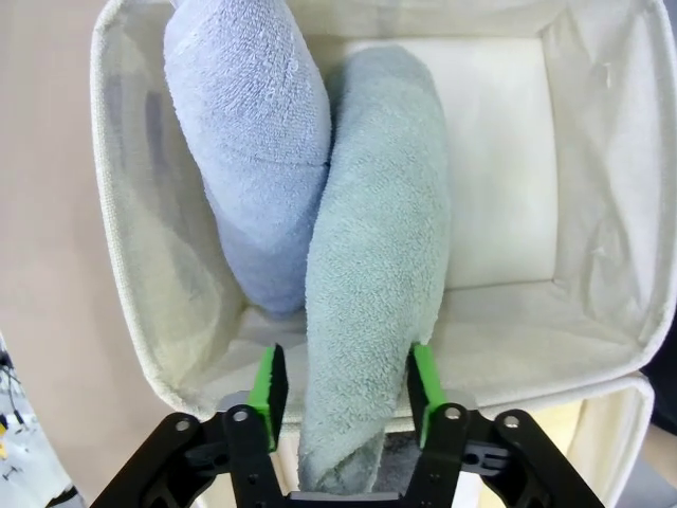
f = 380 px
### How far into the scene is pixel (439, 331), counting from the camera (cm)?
approx. 23.1 centimeters

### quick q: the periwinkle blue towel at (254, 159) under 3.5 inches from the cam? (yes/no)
no

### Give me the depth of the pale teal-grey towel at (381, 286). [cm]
approx. 13.2 centimeters

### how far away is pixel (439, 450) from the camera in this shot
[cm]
approx. 8.7 centimeters

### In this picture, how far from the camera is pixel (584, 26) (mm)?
approx. 172 millimeters

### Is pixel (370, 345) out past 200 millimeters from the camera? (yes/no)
no

